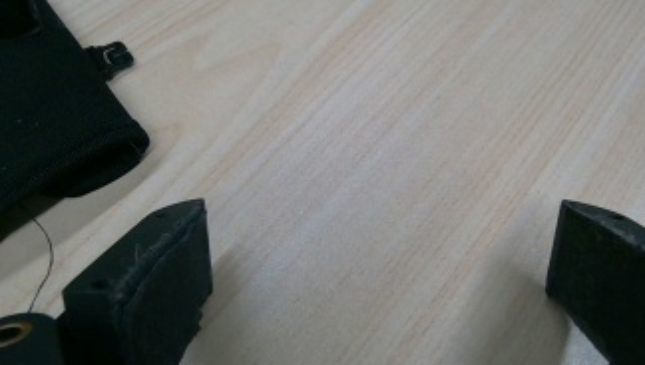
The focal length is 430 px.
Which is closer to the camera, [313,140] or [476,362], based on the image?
[476,362]

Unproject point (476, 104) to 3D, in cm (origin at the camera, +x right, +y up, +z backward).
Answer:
(4.7, 2.3, -12.9)

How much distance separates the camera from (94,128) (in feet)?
0.366

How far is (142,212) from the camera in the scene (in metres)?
0.115

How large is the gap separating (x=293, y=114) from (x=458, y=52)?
0.191 ft

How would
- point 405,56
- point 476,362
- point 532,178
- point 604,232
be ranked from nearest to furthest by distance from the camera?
1. point 604,232
2. point 476,362
3. point 532,178
4. point 405,56

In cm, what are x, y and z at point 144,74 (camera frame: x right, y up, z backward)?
(-5.6, 3.4, -13.9)

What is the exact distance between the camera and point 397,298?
0.101 m

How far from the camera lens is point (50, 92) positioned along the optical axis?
117mm

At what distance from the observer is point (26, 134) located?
110 millimetres

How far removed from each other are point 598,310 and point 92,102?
4.96 inches

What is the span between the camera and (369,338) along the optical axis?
0.319ft

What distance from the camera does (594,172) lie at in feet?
0.381

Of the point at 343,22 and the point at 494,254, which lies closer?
the point at 494,254

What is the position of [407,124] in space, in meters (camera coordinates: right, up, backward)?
(0.025, 0.017, -0.126)

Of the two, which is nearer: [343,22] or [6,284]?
[6,284]

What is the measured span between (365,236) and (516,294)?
0.128 feet

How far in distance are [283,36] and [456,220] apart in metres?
0.083

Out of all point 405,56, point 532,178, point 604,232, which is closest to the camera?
point 604,232

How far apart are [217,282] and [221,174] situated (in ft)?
0.099

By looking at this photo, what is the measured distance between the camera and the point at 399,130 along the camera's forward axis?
125 millimetres

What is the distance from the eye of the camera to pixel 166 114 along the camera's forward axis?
0.429ft
